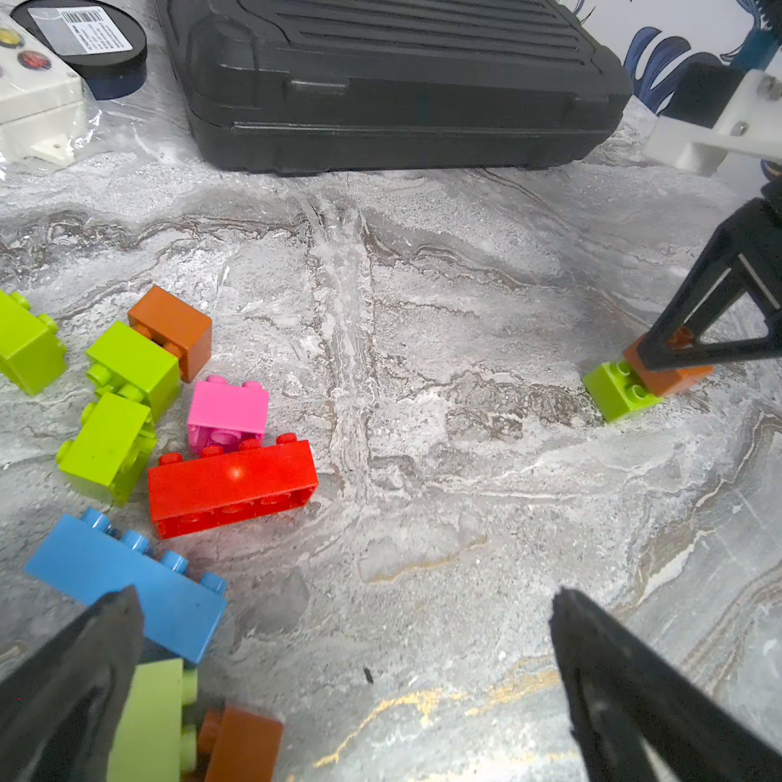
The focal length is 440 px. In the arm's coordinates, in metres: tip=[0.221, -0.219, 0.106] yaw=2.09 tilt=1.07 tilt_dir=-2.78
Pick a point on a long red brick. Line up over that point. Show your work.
Long red brick: at (233, 487)
Spot straight below the gripper: (278, 644)
Error right in the image ≈ -0.026 m
Error up in the image ≈ 0.047 m
Image right, in the arm's axes = (cos(yaw), sin(yaw)) = (cos(2.09), sin(2.09)) = (-0.496, 0.868)
Image up, in the arm's axes = (-sin(yaw), cos(yaw)) = (-0.868, -0.496)
Move = error right · image right + error up · image up = -0.026 · (-0.496, 0.868) + 0.047 · (-0.868, -0.496) = (-0.028, -0.046) m
Goal = tip + move = (0.221, -0.219) + (-0.028, -0.046) = (0.193, -0.265) m
Distance to move = √((-0.028)² + (-0.046)²) = 0.054 m
Lined up to begin with (within 0.02 m)? 0.054 ≥ 0.02, so no
